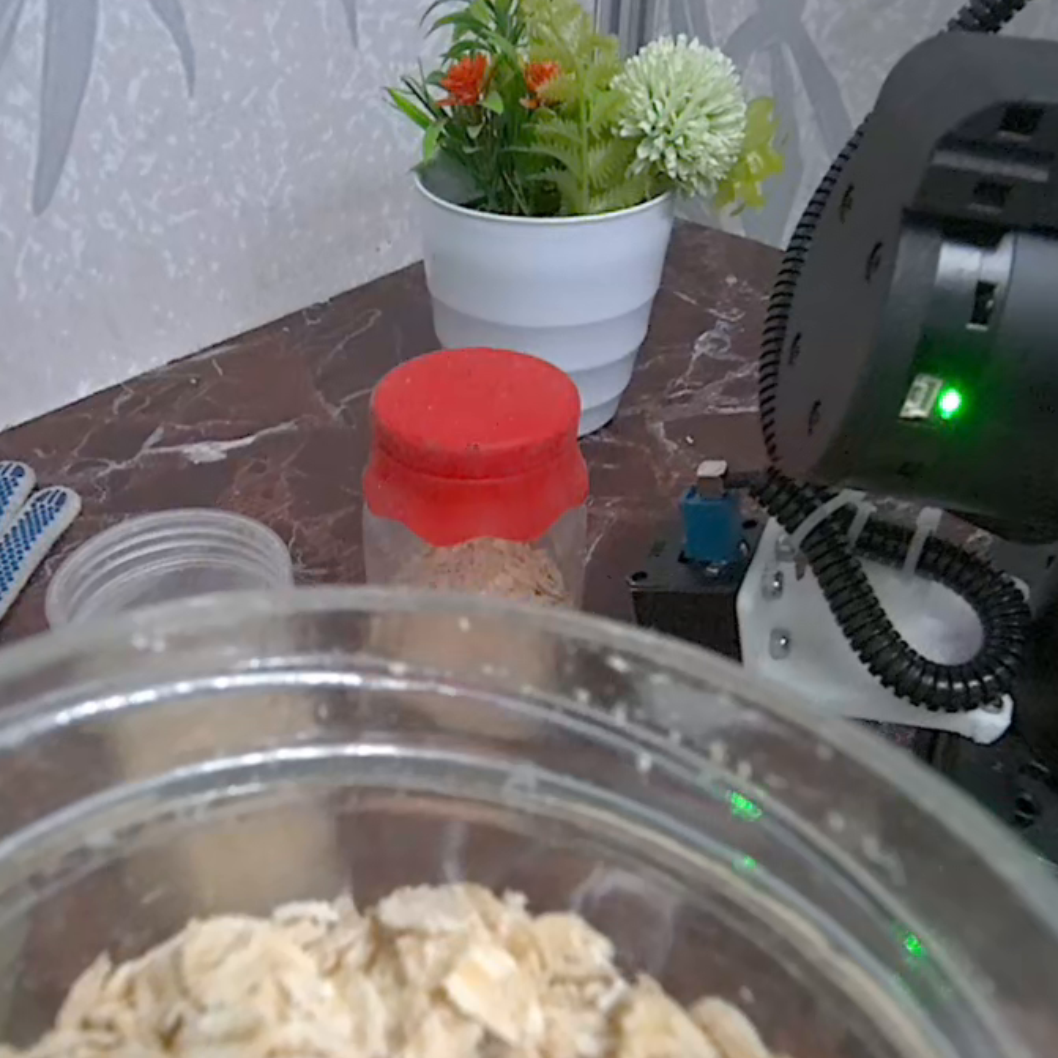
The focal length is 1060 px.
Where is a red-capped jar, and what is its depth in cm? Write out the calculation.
Pixel: (473, 475)
Edges: (367, 465), (586, 480)
Size in the image = √((586 − 367)² + (480 − 465)²) = 220 px
True size ≈ 6.7 cm
Distance from the camera = focal length × true size ÷ size in the image = 1060 × 6.7 ÷ 220 = 32.3 cm
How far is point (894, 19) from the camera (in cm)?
68.5
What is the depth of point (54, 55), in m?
0.568
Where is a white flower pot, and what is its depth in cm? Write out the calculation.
Pixel: (547, 284)
Edges: (433, 303), (649, 315)
Size in the image = √((649 − 433)² + (315 − 303)²) = 216 px
True size ≈ 10.5 cm
Distance from the camera = focal length × true size ÷ size in the image = 1060 × 10.5 ÷ 216 = 51.5 cm
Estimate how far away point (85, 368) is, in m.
0.652
